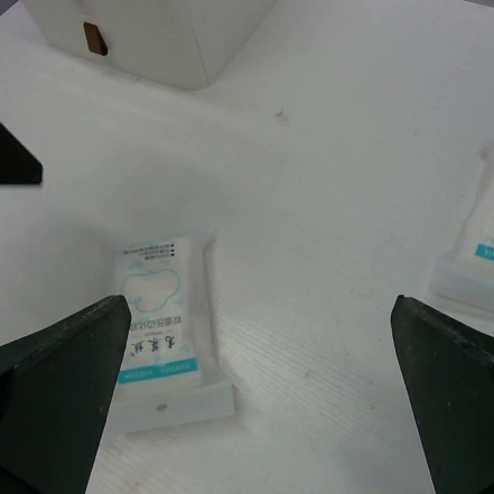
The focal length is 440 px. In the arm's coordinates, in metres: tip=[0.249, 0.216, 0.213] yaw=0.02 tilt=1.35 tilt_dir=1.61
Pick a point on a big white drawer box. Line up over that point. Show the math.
Big white drawer box: at (161, 22)
Where the gripper would land: (296, 404)
Gap right in the image: about -0.112 m
Gap up in the image: about 0.347 m
Image right, in the arm's axes = (cos(yaw), sin(yaw)) = (cos(0.02), sin(0.02)) = (1.000, 0.020)
Image up, in the arm's axes = (-sin(yaw), cos(yaw)) = (-0.020, 1.000)
Move = gap right * image right + gap up * image up = -0.112 * (1.000, 0.020) + 0.347 * (-0.020, 1.000) = (-0.119, 0.345) m
New position = tip + move = (0.249, 0.216) + (-0.119, 0.345) = (0.130, 0.561) m
Length of the move = sqrt((-0.119)^2 + 0.345^2) = 0.365 m
Lined up before moving (within 0.02 m)? 0.365 >= 0.02, so no
